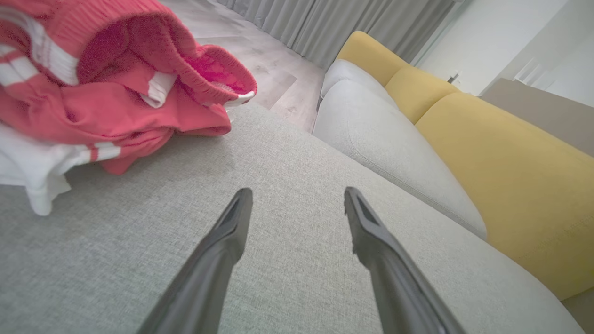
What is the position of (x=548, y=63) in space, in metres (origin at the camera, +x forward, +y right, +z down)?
(1.448, 1.671, -0.696)

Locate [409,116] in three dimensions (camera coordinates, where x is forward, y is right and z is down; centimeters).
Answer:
(168.6, 82.5, -36.9)

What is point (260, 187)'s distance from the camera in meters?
0.225

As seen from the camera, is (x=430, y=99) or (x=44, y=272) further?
(x=430, y=99)

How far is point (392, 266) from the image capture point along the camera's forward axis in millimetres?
66

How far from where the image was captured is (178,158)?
202mm

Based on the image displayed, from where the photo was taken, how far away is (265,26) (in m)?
3.342

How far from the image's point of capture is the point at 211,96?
0.635ft

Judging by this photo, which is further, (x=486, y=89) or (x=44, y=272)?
(x=486, y=89)

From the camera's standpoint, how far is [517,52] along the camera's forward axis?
149.5 centimetres

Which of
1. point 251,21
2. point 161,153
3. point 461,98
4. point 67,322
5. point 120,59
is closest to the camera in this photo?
point 67,322

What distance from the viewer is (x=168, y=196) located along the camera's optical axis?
17.1cm

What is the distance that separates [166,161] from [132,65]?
0.075m

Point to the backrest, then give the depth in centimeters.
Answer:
(513, 185), 74.2 centimeters

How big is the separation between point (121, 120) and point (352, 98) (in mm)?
1036

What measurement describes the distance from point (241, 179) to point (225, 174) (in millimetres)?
16

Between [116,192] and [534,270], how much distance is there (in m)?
0.979

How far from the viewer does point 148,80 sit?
15.8cm
